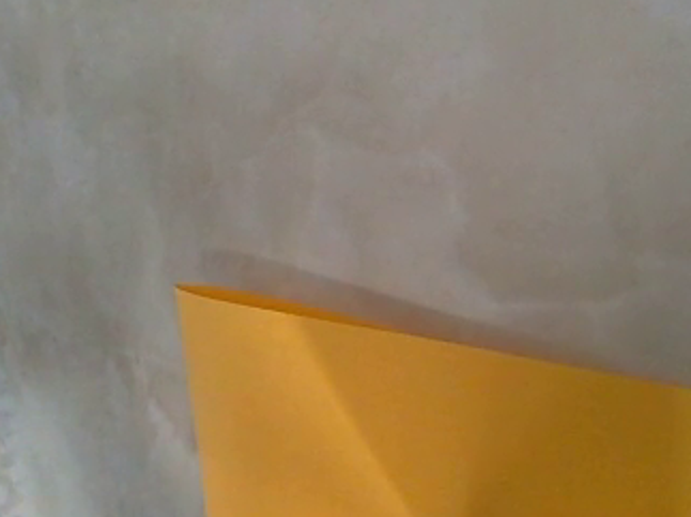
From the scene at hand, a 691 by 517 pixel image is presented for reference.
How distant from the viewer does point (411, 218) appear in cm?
9.5

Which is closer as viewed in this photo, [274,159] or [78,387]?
[274,159]

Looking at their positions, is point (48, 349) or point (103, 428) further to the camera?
point (48, 349)

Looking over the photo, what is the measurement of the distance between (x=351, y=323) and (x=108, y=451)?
0.109 m

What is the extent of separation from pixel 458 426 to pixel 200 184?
0.066 meters

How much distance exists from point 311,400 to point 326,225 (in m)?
0.024

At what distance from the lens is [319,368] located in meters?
0.112

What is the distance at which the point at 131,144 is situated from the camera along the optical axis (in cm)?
15.8

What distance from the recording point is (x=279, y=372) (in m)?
0.120

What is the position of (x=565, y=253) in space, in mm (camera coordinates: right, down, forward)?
(21, 0, 78)

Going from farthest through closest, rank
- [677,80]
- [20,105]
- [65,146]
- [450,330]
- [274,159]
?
1. [20,105]
2. [65,146]
3. [274,159]
4. [450,330]
5. [677,80]

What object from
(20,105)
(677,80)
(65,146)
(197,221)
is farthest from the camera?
(20,105)

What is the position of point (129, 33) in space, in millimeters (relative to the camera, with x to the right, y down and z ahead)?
(-37, -39, 152)

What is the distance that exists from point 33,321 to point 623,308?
0.618ft

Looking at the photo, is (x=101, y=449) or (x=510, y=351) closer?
(x=510, y=351)

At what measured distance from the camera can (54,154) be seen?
0.195 m

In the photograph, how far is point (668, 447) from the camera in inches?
2.76

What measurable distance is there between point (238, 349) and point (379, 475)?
0.034m

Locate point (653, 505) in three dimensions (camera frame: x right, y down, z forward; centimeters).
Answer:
(2.8, 2.2, 7.2)

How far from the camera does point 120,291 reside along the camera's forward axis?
0.565 feet

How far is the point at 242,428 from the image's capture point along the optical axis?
0.131 metres

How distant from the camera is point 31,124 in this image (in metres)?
0.206

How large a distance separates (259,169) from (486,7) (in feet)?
0.161
